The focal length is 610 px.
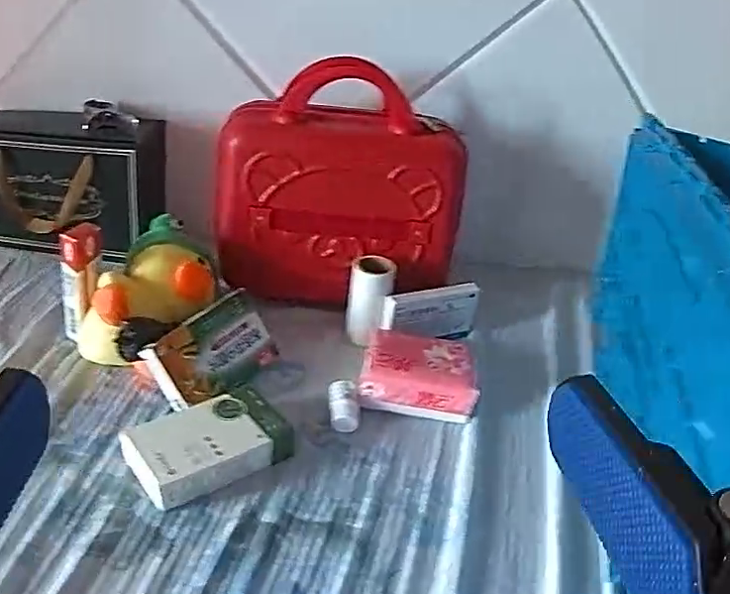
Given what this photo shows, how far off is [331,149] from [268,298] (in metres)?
0.21

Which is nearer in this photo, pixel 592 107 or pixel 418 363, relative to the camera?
pixel 418 363

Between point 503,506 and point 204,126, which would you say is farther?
point 204,126

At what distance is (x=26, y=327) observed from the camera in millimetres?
627

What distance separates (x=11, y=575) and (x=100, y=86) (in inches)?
25.80

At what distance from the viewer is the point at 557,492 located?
20.94 inches

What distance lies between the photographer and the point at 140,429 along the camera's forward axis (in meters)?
0.49

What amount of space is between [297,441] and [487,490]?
182 mm

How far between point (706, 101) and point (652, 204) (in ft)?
1.49

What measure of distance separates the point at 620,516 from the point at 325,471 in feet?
1.52

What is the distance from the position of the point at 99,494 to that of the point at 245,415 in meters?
0.15

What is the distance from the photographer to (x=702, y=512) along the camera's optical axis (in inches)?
3.09

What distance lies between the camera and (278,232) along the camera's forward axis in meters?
0.69

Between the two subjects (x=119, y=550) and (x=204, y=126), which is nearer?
(x=119, y=550)

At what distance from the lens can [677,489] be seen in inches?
3.31

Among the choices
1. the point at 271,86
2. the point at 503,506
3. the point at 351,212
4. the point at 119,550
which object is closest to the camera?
the point at 119,550

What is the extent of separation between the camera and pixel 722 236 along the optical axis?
34.8 cm

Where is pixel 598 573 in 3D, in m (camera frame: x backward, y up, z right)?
(-0.455, -0.240, 0.202)

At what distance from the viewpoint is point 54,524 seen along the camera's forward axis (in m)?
0.43

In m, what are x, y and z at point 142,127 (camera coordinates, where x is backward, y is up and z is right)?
(-0.739, 0.219, -0.293)

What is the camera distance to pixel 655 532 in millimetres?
82

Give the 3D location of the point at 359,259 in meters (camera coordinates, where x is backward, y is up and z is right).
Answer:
(-0.680, 0.042, -0.007)

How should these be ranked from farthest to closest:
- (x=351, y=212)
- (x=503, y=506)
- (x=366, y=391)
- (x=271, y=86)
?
(x=271, y=86), (x=351, y=212), (x=366, y=391), (x=503, y=506)
